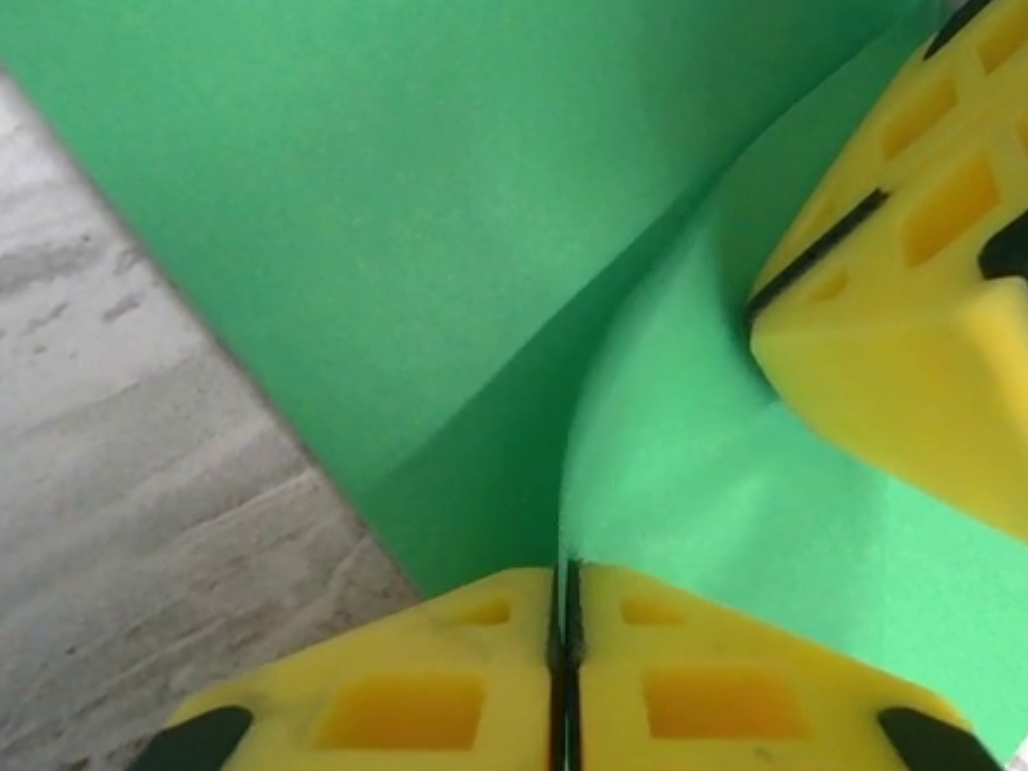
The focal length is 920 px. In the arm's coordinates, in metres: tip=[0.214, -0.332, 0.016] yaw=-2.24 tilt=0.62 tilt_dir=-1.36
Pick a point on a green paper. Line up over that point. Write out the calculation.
Green paper: pixel (697, 487)
Going straight down, the gripper lands at: (550, 607)
Offset right in the image: about 0.016 m
Offset up in the image: about 0.012 m
Image right, in the arm's axes = (cos(yaw), sin(yaw)) = (cos(-2.24), sin(-2.24)) = (-0.620, -0.784)
Image up, in the arm's axes = (-sin(yaw), cos(yaw)) = (0.784, -0.620)
Move = offset right * image right + offset up * image up = 0.016 * (-0.620, -0.784) + 0.012 * (0.784, -0.620) = (-0.001, -0.020) m
Goal = tip + move = (0.214, -0.332) + (-0.001, -0.020) = (0.213, -0.352) m
Distance to move = sqrt((-0.001)^2 + (-0.020)^2) = 0.02002 m
Lined up already (within 0.02 m)? 0.02002 >= 0.02, so no
